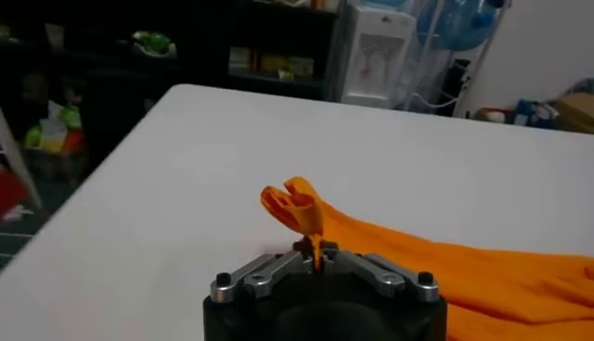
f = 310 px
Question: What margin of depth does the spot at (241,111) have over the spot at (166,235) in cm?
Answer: by 25.0cm

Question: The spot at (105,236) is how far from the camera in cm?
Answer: Estimated at 28.4cm.

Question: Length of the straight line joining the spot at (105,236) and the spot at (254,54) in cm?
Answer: Looks like 170.5cm.

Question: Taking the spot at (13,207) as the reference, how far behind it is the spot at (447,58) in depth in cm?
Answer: Roughly 159.7cm farther from the camera.

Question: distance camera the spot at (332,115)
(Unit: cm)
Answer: Somewhere near 58.4cm.

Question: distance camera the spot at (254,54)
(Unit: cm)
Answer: Depth: 180.4cm.

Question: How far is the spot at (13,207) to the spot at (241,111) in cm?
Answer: They're about 34.0cm apart.

